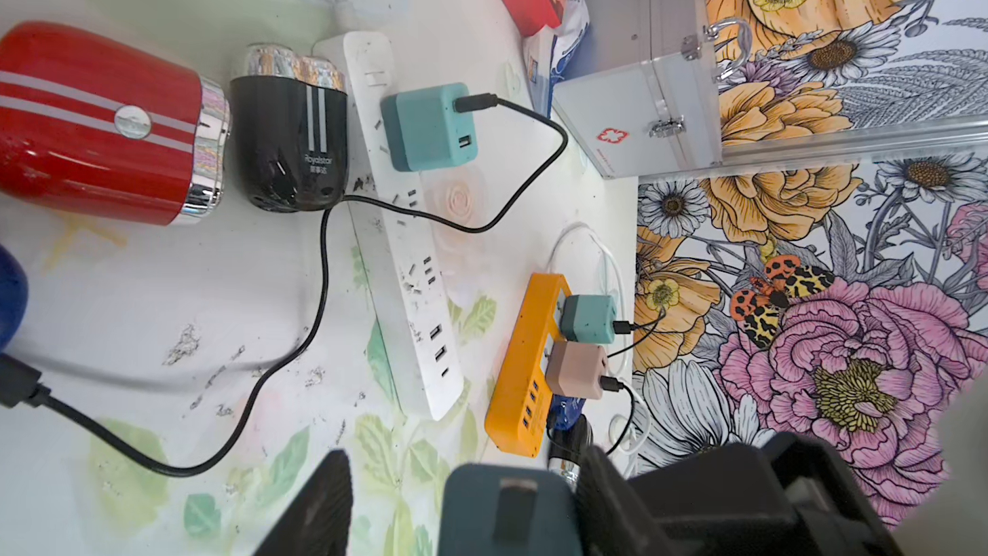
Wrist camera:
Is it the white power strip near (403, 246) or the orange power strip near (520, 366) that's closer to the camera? white power strip
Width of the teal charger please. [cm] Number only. 5.0
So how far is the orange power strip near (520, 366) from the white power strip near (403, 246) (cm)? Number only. 19.2
